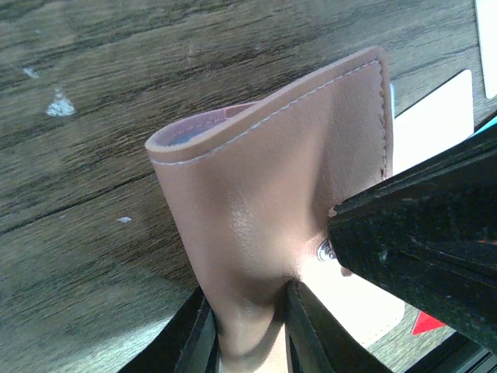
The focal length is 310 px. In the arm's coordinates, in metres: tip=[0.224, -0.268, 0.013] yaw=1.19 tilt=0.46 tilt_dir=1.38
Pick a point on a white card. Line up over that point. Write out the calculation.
White card: pixel (437, 123)
Going straight down, the gripper lands at: (253, 300)
Gap right in the picture ≈ 0.084 m
Gap up in the picture ≈ 0.048 m
Picture right, in the arm's axes = (cos(yaw), sin(yaw)) = (cos(1.19), sin(1.19)) = (0.372, 0.928)
Picture up, in the arm's axes = (-sin(yaw), cos(yaw)) = (-0.928, 0.372)
Move = gap right × picture right + gap up × picture up = 0.084 × (0.372, 0.928) + 0.048 × (-0.928, 0.372) = (-0.013, 0.096) m
Target = tip + move = (0.224, -0.268) + (-0.013, 0.096) = (0.211, -0.172) m
Distance to move = √((-0.013)² + 0.096²) = 0.097 m
Already lined up (within 0.02 m)? 0.097 ≥ 0.02, so no
